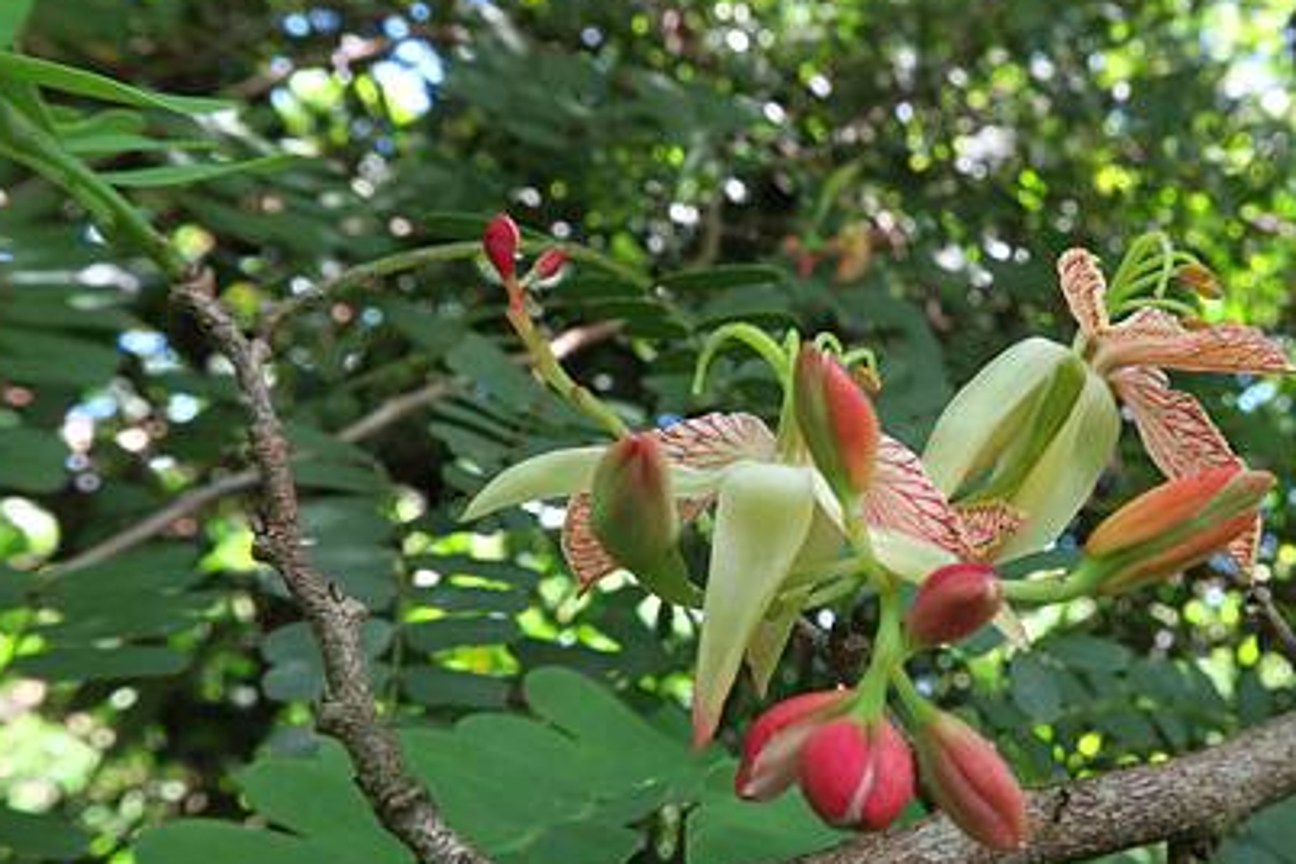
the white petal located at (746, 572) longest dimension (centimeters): 1.6
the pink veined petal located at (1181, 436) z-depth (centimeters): 13.4
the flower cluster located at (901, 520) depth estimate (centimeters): 12.0
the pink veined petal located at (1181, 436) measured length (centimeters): 1.5
